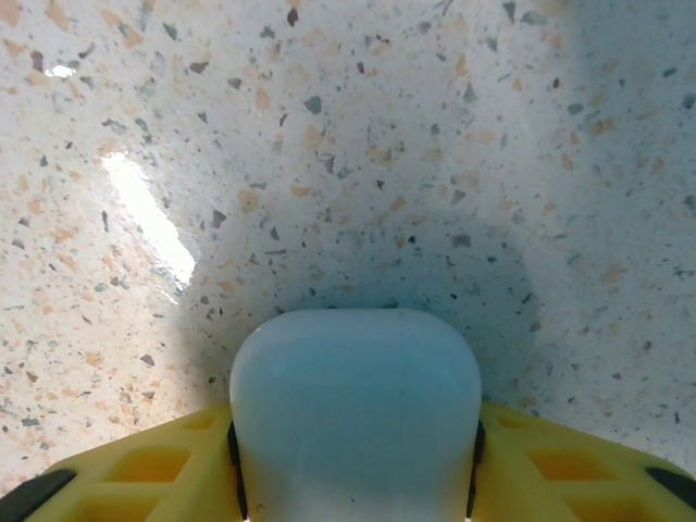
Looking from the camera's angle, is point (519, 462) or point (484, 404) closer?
point (519, 462)

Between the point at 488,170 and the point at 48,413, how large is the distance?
10.7cm

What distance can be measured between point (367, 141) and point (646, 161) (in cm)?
4.7

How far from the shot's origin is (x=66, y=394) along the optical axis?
0.093 metres

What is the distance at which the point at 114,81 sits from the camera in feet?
0.224

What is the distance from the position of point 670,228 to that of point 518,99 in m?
0.037

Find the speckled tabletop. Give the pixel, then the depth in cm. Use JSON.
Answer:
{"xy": [359, 131], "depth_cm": 7.1}

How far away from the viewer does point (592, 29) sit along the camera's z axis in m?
0.064

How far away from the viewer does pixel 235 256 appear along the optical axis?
79 mm

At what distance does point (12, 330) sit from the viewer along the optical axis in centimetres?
8.7

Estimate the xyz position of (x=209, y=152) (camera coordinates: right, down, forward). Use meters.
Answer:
(-0.024, -0.019, 0.072)

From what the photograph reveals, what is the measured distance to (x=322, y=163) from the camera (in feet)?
0.239

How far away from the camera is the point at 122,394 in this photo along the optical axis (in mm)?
92

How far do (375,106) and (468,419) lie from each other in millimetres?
54

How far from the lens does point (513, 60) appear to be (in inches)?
2.59

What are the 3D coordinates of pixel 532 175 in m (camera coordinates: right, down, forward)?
(0.031, -0.015, 0.073)

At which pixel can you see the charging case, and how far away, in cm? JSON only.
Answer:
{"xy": [355, 402], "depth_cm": 6.7}

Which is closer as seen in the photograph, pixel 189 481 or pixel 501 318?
pixel 189 481
